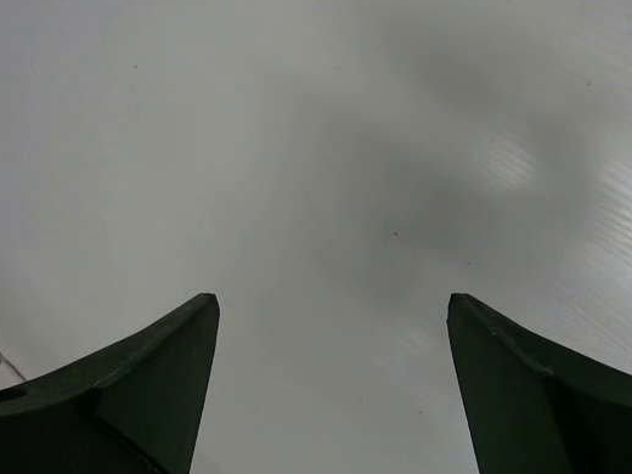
<question>Estimate the distance from the camera to pixel (x=350, y=247). Report lengths in meters. Format: JSON</question>
<answer>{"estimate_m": 0.308}</answer>
<question>Estimate the distance from the camera to pixel (x=230, y=27). Report lengths in meters. Format: JSON</question>
<answer>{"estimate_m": 0.322}</answer>
<question>Estimate the distance from the camera to pixel (x=573, y=165). Report lengths in meters. Format: JSON</question>
<answer>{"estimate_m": 0.245}</answer>
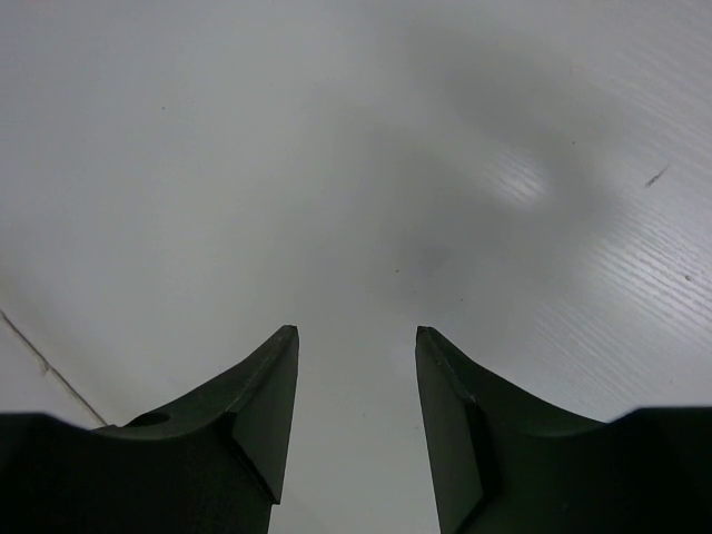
<question>Estimate the distance from the camera to pixel (x=31, y=89). Report lengths in meters. Format: JSON</question>
<answer>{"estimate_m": 0.408}</answer>
<question>Estimate the distance from the camera to pixel (x=591, y=191). Report lengths in meters. Format: JSON</question>
<answer>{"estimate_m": 0.244}</answer>
<question>Estimate the distance from the camera to pixel (x=559, y=320). Report lengths in meters. Format: JSON</question>
<answer>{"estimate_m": 0.266}</answer>
